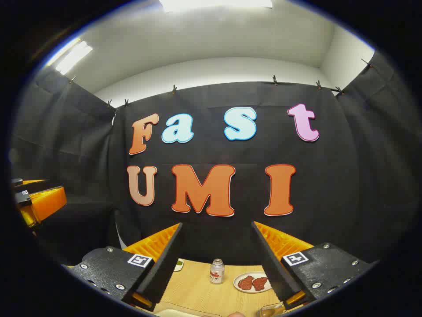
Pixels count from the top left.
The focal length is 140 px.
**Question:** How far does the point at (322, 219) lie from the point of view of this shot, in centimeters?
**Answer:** 51.3 cm

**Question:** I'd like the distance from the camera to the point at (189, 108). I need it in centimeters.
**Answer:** 84.1 cm

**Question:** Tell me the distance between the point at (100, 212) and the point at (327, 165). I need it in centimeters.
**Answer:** 144.2 cm

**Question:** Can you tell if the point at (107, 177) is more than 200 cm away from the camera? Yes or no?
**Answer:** no

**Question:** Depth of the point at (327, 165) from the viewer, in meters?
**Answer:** 0.582 m

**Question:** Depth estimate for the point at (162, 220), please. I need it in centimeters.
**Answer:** 71.7 cm

